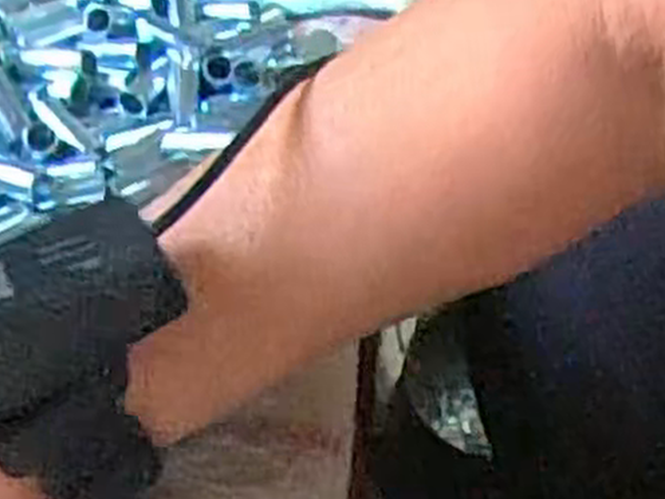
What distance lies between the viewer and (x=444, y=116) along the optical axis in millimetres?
258

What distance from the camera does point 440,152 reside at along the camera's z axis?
25.7 centimetres

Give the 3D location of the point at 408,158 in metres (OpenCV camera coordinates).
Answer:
(0.019, -0.022, 0.259)

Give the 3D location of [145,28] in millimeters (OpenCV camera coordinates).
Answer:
(-82, -98, 467)

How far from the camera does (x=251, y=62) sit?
0.466 m

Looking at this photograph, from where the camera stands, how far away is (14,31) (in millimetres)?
471

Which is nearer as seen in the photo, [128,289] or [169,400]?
[128,289]

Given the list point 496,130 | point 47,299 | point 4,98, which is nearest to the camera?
point 47,299

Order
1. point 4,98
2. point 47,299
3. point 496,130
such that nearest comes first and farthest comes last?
point 47,299 → point 496,130 → point 4,98

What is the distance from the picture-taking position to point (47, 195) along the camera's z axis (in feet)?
1.339

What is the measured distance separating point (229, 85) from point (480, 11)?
0.687ft

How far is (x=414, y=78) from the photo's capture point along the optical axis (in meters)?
0.262

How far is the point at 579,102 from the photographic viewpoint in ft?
0.838

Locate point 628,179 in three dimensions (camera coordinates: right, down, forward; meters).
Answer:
(0.081, -0.019, 0.281)

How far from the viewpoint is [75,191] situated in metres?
0.413

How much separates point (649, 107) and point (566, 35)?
0.032 meters

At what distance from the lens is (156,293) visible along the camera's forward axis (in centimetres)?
23.5

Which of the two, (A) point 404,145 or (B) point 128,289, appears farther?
(A) point 404,145

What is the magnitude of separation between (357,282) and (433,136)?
0.136 feet

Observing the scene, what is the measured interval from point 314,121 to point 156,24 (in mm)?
226

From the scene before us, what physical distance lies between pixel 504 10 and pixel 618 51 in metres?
0.031

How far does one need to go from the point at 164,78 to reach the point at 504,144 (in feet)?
0.795
